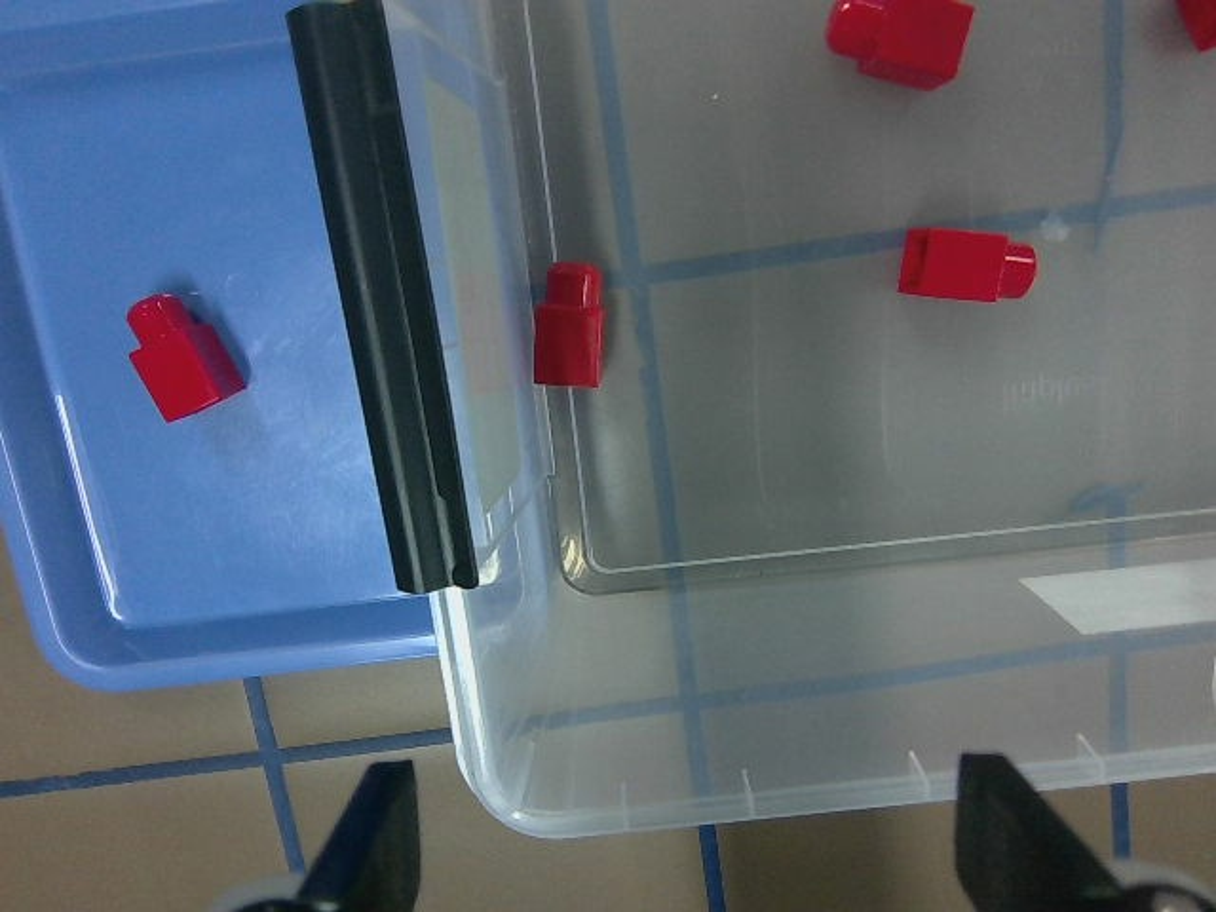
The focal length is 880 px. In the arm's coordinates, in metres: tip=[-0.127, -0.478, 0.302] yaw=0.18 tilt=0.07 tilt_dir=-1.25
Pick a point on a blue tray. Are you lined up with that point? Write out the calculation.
Blue tray: at (209, 546)
Where the gripper would land: (635, 467)
Offset right in the image ≈ -0.224 m
Offset up in the image ≈ -0.037 m
Image right, in the arm's axes = (cos(yaw), sin(yaw)) = (cos(0.18), sin(0.18)) = (0.984, 0.179)
Image up, in the arm's axes = (-sin(yaw), cos(yaw)) = (-0.179, 0.984)
Move = offset right · image right + offset up · image up = -0.224 · (0.984, 0.179) + (-0.037) · (-0.179, 0.984) = (-0.214, -0.077) m
New position = tip + move = (-0.127, -0.478) + (-0.214, -0.077) = (-0.341, -0.555) m
Distance to move = √((-0.214)² + (-0.077)²) = 0.227 m
Lined up (within 0.02 m)? 0.227 ≥ 0.02, so no
